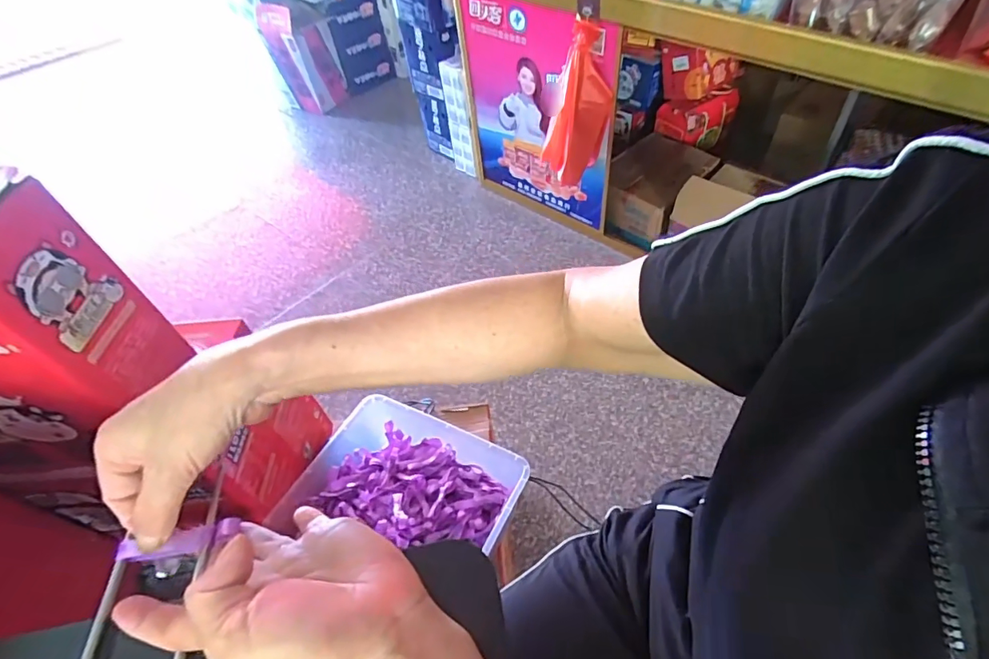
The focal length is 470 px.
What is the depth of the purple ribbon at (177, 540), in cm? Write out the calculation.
Edge pixels: (115, 556), (238, 531)
Real span ≈ 7.6 cm
Span in pixels = √((238 − 115)² + (556 − 531)²) = 126 px
Depth = focal length × real span ÷ span in pixels = 470 × 7.6 ÷ 126 = 28.3 cm
